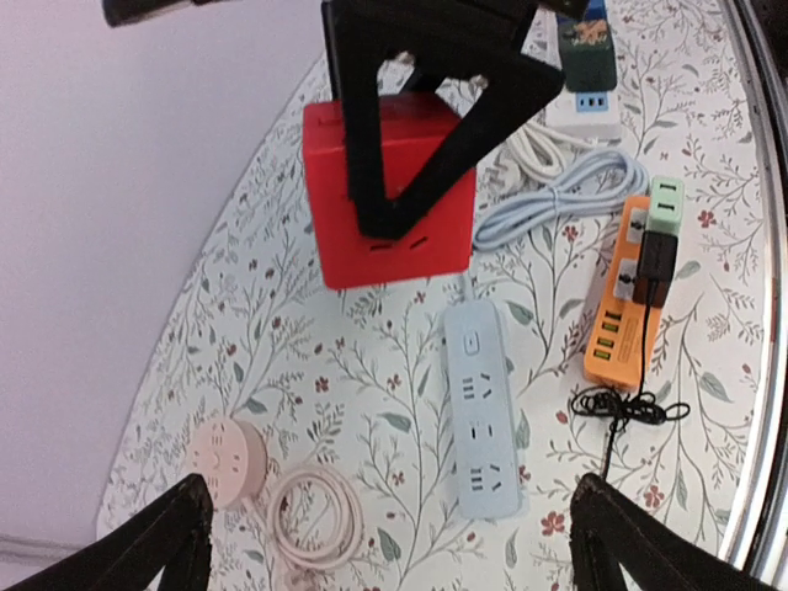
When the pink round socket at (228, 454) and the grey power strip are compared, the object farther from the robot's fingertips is the pink round socket.
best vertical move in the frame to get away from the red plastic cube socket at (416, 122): down
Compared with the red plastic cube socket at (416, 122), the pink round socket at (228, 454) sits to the left in the photo.
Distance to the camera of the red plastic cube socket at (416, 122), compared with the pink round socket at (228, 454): closer.
